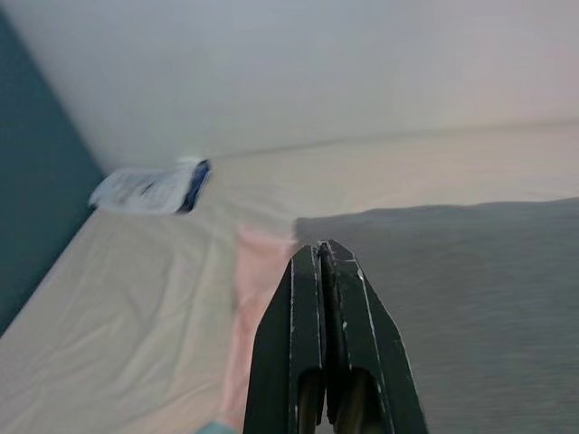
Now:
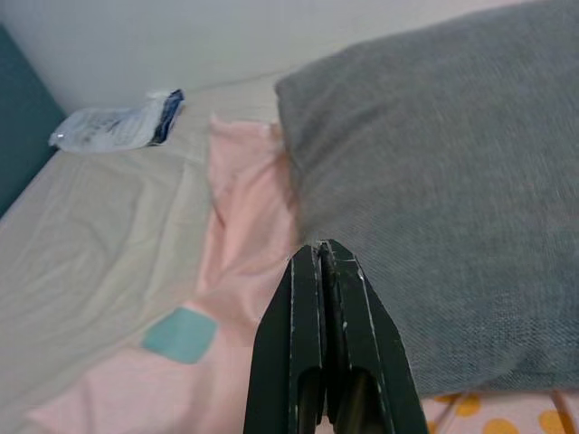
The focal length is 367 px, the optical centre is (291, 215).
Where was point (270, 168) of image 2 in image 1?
hidden
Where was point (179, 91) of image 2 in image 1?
[206, 162]
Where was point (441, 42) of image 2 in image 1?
[419, 256]
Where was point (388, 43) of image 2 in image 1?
[382, 238]
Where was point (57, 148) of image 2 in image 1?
[95, 207]
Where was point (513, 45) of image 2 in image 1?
[465, 282]
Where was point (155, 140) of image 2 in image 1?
[184, 207]
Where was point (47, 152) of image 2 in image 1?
[87, 210]
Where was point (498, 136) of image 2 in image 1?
[444, 368]
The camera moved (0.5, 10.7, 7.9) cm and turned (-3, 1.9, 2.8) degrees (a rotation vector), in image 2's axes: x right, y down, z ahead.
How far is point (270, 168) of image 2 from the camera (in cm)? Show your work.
In image 1: hidden, so can't triangulate
Estimated depth ≈ 33.1 cm
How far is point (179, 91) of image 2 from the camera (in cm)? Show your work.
In image 1: (206, 162)
Lens distortion: small
With the camera's turn undone = (206, 162) rotated by (3, -1.9, -2.8) degrees = (189, 146)
Disparity in y = 146 - 91 = 55 px
Pixels from centre = 146 - 215 = -69 px
Depth = (focal length * move down - pixels from centre * move ahead) / disparity = (367 * 10.7 - (-69) * 7.9) / 55 = (3926.9 - (-545.1)) / 55 = 4472 / 55 = 81.3 cm
